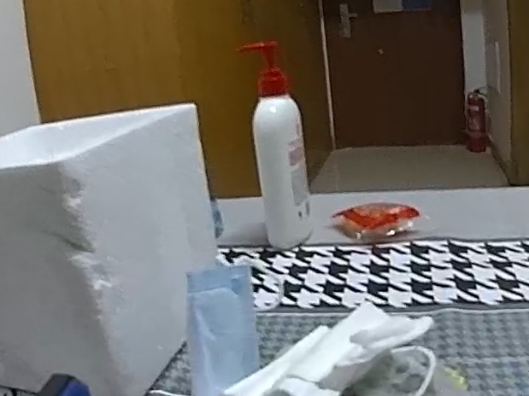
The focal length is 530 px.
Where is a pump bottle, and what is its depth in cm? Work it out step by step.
Position in the image: (280, 161)
Edges: (266, 40), (291, 247)
Size in pixels = sqrt((291 - 266)**2 + (247 - 40)**2) = 209 px
Real size ~ 20.2 cm
Depth = focal length * real size / size in pixels = 530 * 20.2 / 209 = 51.2 cm
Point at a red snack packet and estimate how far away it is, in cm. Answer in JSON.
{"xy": [377, 218], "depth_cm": 50.5}
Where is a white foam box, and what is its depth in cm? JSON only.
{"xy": [69, 255], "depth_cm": 26.2}
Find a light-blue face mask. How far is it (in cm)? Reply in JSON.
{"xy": [223, 323], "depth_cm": 28.6}
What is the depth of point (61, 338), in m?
0.286
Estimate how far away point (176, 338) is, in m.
0.357
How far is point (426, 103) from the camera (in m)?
3.853
